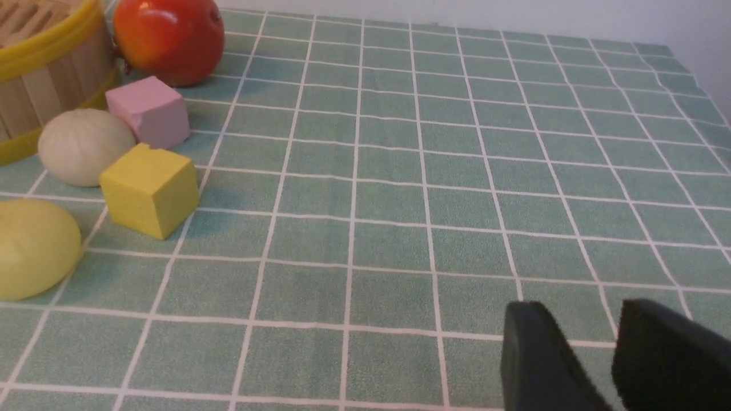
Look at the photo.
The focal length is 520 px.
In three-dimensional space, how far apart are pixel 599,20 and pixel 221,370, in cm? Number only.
53.9
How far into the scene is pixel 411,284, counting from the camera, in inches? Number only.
11.9
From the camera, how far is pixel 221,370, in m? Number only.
0.252
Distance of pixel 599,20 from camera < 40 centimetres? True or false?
false
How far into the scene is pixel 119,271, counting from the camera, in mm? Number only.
291
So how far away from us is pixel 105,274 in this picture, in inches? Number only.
11.3
